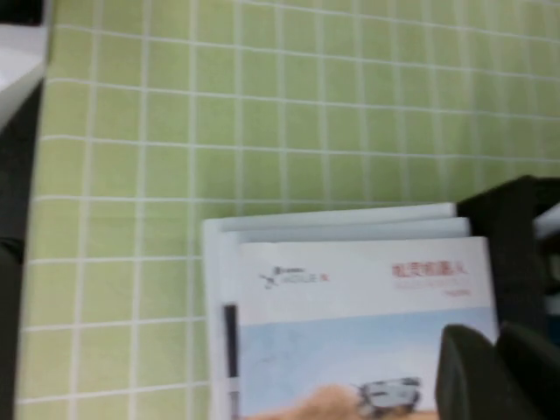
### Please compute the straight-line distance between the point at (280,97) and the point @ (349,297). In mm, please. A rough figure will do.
Approximately 203 mm

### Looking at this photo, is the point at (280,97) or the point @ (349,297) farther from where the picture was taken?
The point at (280,97)

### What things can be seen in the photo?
A green gridded surface, a printed booklet or box, and dark objects at the edges.

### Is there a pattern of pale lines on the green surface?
Yes, a grid.

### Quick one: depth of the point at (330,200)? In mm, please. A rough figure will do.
Approximately 483 mm

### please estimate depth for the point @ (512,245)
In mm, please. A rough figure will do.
Approximately 426 mm

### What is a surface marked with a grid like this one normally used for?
Lining things up or measuring.

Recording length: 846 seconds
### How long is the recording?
846 seconds

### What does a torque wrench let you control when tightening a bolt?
How much turning force is applied.

